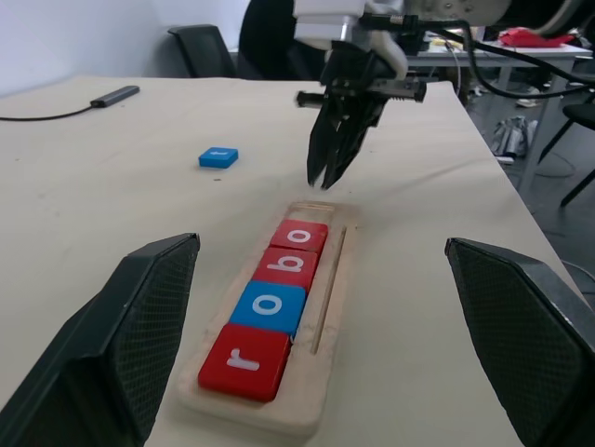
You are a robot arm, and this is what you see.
> Identify the one closer to the camera: the point at (234, 282) or the point at (310, 222).
Of the point at (234, 282) and the point at (310, 222), the shallower in depth is the point at (234, 282).
> 24 inches: is the point at (331, 176) farther than that from the camera? (Y/N)
N
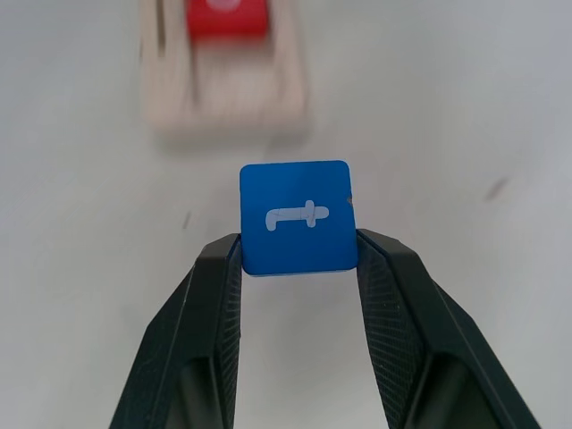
> Identify the one closer to the camera: the point at (166, 27) or the point at (227, 389).
Of the point at (166, 27) and the point at (227, 389), the shallower in depth is the point at (227, 389).
> 2 inches: is the point at (266, 273) farther than that from the camera? (Y/N)
Y
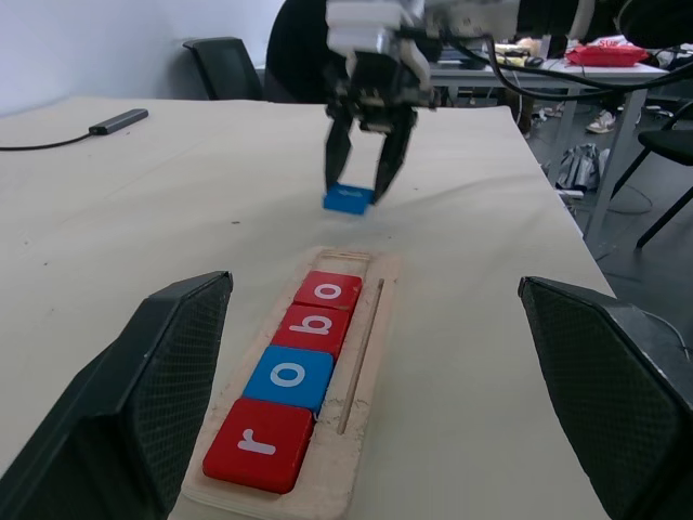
> Identify the one closer to the camera: the point at (586, 447) or the point at (368, 378).
Of the point at (586, 447) and the point at (368, 378), the shallower in depth is the point at (586, 447).
> 10 inches: is the point at (232, 450) farther than that from the camera? (Y/N)
N
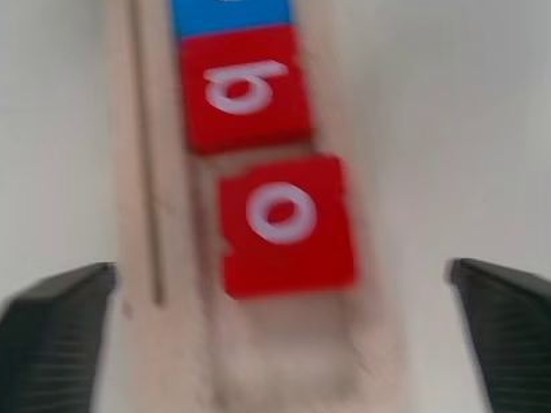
> 2 inches: is the point at (393, 300) farther than that from the camera? (Y/N)
Y
